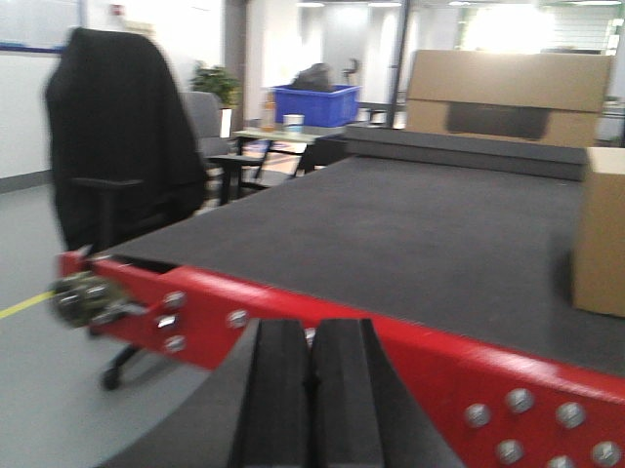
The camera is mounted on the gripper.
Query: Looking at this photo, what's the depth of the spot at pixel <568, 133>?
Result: Roughly 117.3 centimetres.
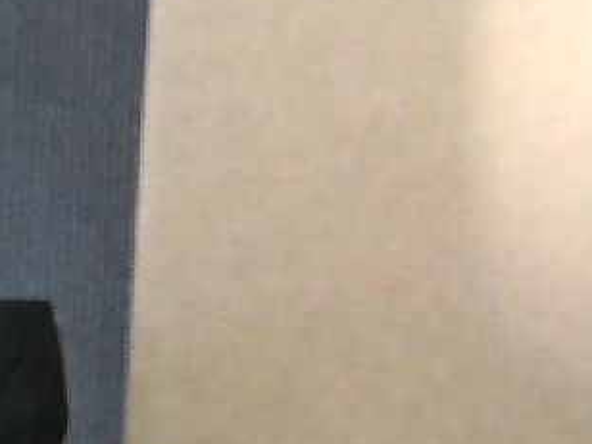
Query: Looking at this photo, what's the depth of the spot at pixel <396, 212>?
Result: Roughly 10.5 centimetres.
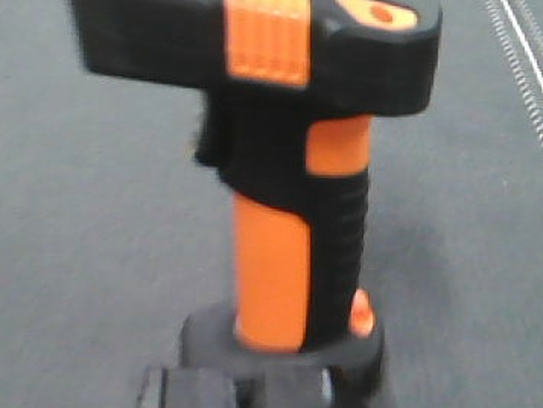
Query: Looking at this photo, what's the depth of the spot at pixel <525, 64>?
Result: Roughly 49.2 centimetres.
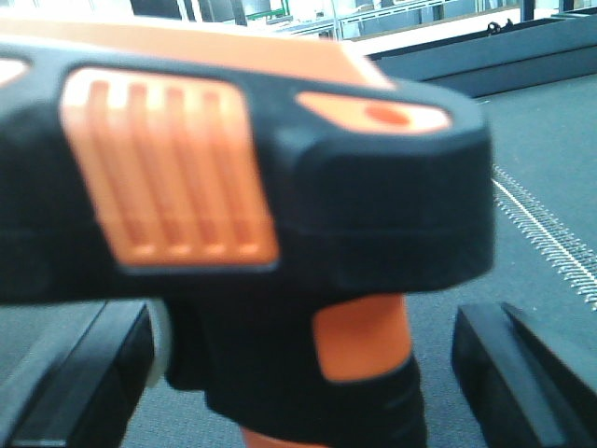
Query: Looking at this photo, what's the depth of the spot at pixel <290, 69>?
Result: Roughly 6.5 centimetres.
